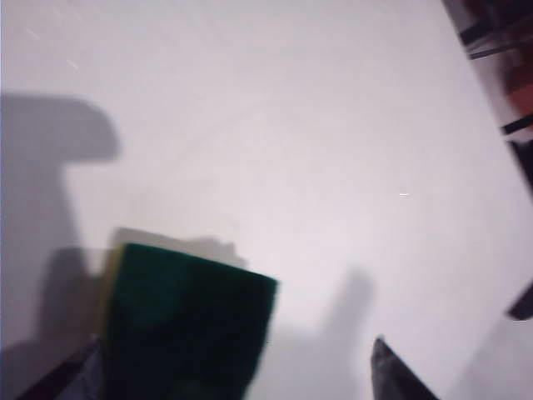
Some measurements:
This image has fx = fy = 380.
How far is the sponge from where the picture was taken? 14.2 centimeters.
Where does the sponge sit laterally compared with the fingertips? 2.3 centimeters left.
